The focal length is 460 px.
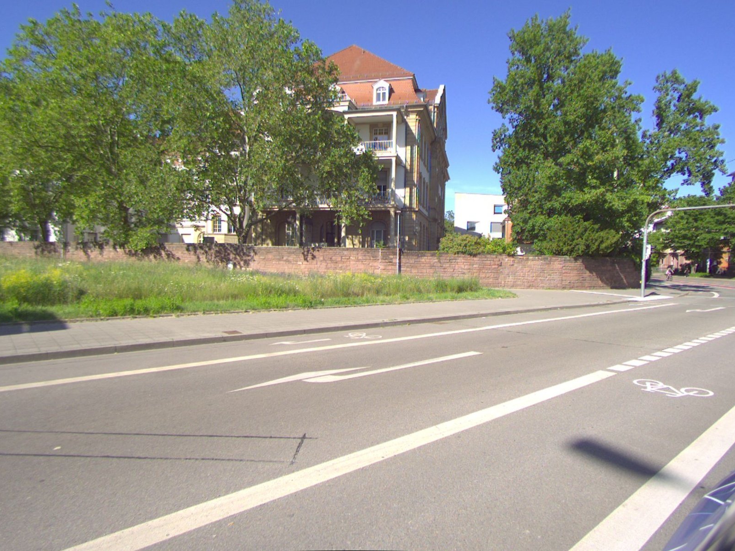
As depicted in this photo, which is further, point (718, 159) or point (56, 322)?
point (718, 159)

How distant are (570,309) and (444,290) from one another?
542cm

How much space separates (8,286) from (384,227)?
34.7m

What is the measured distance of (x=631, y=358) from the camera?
8.06 metres

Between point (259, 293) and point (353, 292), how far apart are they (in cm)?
426

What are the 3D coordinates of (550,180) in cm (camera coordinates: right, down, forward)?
(1414, -708, 3567)

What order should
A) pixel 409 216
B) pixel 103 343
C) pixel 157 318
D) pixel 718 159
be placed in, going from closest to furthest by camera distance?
pixel 103 343
pixel 157 318
pixel 718 159
pixel 409 216

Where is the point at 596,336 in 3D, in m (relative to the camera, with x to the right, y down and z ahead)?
(5.29, 1.36, 10.72)

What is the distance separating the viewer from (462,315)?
1460 cm

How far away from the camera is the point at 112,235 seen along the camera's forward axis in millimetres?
35077

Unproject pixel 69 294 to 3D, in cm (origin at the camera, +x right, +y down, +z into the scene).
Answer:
(-760, 47, 1140)

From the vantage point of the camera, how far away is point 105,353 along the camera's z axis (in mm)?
7593

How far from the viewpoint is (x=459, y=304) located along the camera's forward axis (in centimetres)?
1721

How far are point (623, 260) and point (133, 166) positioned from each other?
35.6 metres

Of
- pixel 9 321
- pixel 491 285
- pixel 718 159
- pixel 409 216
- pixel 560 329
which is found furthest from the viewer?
pixel 409 216

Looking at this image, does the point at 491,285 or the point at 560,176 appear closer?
the point at 491,285

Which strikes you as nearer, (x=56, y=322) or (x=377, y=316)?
(x=56, y=322)

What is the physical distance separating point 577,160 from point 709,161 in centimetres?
775

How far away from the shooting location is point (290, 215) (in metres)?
42.5

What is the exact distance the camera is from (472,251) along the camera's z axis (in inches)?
1185

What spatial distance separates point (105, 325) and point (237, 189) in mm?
25590

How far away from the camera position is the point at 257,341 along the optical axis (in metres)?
9.28

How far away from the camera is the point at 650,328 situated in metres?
12.3
